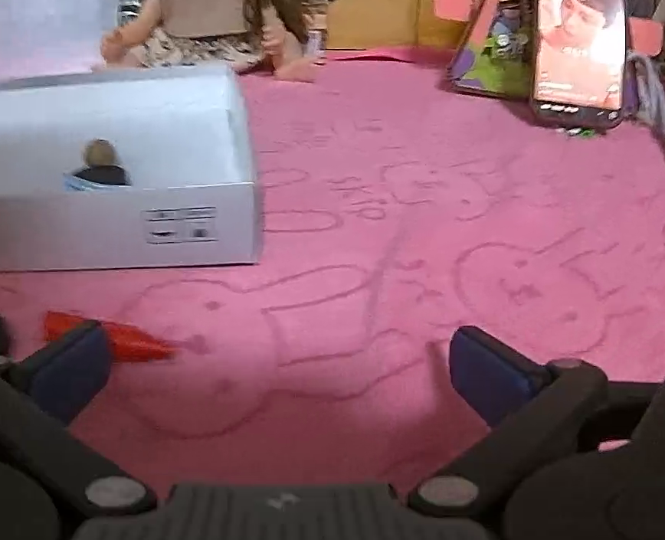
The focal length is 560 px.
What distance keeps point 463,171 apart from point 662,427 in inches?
11.12

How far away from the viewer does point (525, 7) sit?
18.39 inches

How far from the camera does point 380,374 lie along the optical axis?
184mm

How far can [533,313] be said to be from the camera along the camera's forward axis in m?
0.214

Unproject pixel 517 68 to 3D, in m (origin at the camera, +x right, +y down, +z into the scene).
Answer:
(0.174, -0.180, 0.486)

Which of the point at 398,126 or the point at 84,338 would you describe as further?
the point at 398,126

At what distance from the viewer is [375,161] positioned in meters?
0.348

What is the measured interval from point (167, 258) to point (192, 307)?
27 mm

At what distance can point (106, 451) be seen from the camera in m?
0.147

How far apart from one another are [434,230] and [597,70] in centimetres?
25.7

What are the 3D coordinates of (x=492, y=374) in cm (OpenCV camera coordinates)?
(3.4, 2.3, 11.8)

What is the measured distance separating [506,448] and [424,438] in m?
0.093

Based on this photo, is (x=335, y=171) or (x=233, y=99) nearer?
(x=335, y=171)

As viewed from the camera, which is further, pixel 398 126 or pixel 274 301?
pixel 398 126

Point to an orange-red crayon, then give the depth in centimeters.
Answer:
(130, 335), 17.9 centimeters

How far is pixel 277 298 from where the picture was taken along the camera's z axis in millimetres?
218

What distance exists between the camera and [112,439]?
150mm

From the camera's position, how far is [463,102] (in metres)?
0.482
